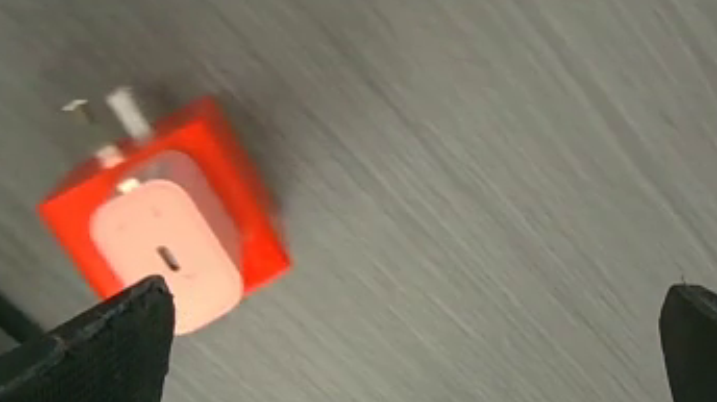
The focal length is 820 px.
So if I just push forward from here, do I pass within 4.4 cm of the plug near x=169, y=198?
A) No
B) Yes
A) No

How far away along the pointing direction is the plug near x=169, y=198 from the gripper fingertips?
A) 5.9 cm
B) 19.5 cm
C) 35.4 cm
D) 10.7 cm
A) 5.9 cm

